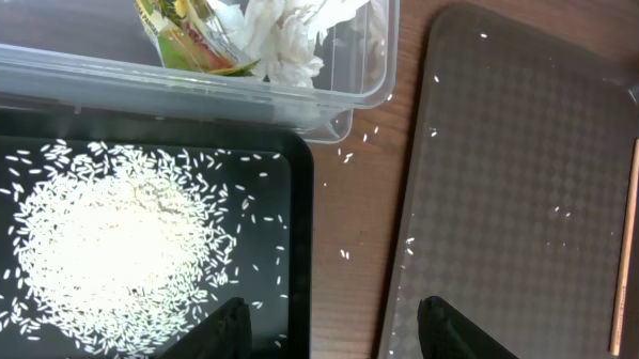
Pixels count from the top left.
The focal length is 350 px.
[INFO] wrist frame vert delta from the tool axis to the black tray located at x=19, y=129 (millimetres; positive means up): +8
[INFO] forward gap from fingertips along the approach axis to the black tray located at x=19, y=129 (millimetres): 156
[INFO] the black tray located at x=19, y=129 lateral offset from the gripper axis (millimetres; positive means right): -211
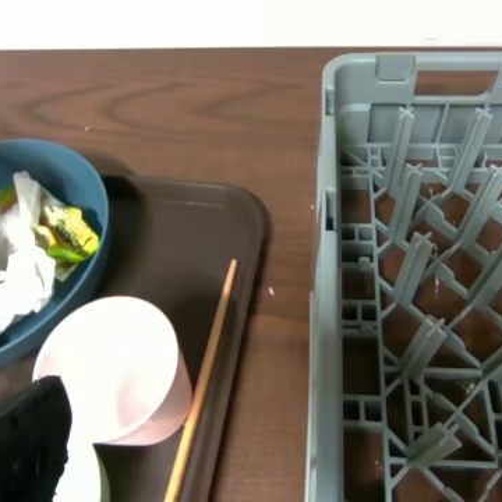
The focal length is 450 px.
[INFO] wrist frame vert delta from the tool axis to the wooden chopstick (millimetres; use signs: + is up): -172
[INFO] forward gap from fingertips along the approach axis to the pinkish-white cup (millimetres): 124
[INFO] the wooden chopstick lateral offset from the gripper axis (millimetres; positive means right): -65
